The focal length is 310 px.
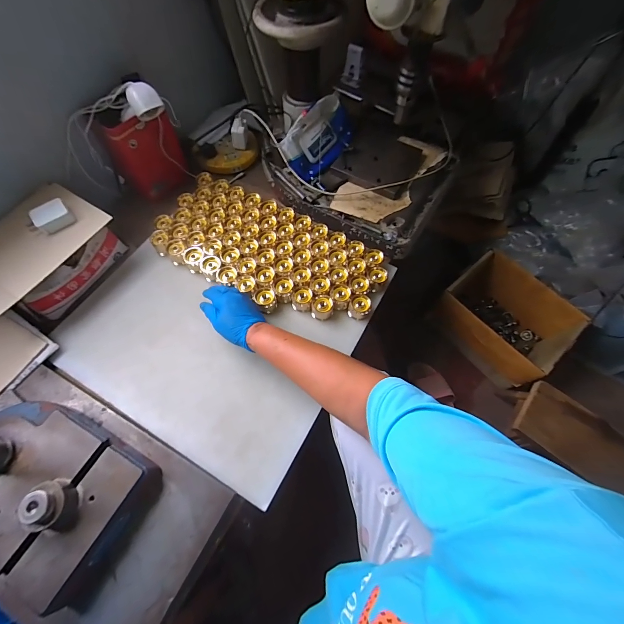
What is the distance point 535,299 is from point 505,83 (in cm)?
61.0

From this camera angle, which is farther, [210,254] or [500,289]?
[500,289]

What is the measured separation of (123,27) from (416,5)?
53.9cm

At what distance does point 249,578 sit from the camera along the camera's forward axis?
0.767 meters

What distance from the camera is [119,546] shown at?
422mm

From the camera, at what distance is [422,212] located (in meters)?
0.707

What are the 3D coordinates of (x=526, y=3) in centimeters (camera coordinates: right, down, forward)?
(51.4, -73.8, 75.0)

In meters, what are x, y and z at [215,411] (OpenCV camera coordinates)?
(-0.161, 0.167, 0.525)

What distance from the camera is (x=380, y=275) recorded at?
2.022 feet

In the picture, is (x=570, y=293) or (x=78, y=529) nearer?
(x=78, y=529)

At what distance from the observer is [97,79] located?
607 mm

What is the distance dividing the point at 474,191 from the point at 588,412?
0.668 meters

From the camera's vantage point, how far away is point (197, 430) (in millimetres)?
513

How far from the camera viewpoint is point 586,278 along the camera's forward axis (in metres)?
0.877

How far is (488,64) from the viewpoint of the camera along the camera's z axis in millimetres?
842

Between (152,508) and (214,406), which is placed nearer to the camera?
(152,508)

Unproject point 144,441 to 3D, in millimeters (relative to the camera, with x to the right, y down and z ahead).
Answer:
(-260, 202, 489)

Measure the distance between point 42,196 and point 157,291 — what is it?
27.5 cm

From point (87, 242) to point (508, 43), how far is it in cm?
111.6

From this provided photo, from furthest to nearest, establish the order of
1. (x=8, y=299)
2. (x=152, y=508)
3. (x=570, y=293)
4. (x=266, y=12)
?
(x=570, y=293) → (x=266, y=12) → (x=8, y=299) → (x=152, y=508)

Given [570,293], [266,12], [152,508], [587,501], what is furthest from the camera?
[570,293]

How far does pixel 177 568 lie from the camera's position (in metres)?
0.413

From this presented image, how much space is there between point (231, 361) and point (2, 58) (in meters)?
0.612
